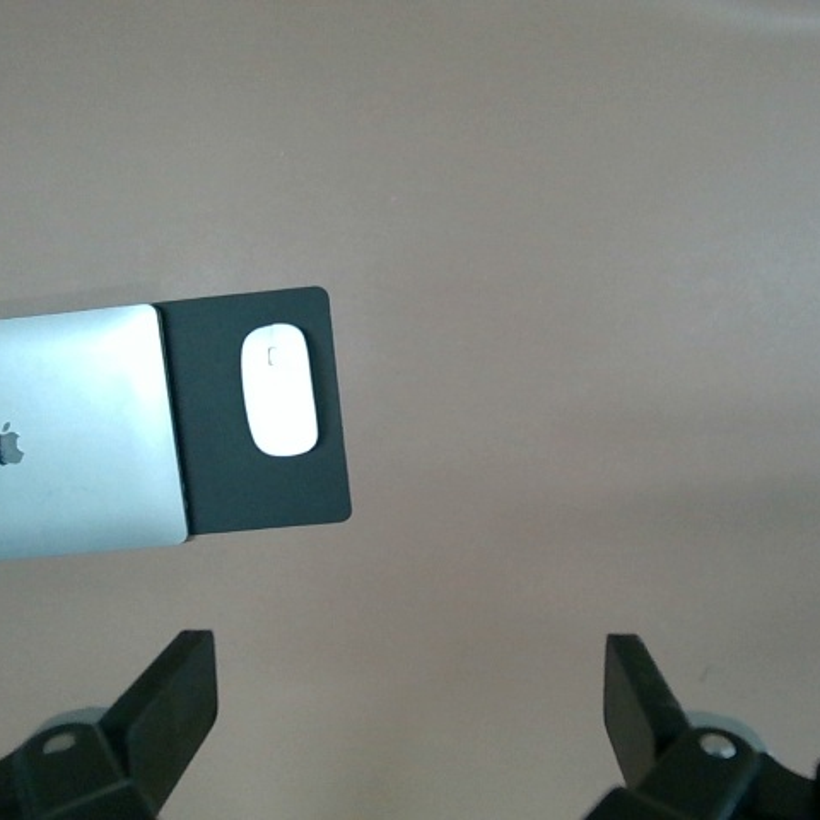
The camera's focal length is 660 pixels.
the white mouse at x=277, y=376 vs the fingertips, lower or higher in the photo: higher
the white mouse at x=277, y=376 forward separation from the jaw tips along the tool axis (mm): 410
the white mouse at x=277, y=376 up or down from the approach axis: up
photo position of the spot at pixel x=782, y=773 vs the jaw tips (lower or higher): lower
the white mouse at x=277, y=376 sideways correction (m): 0.14 left
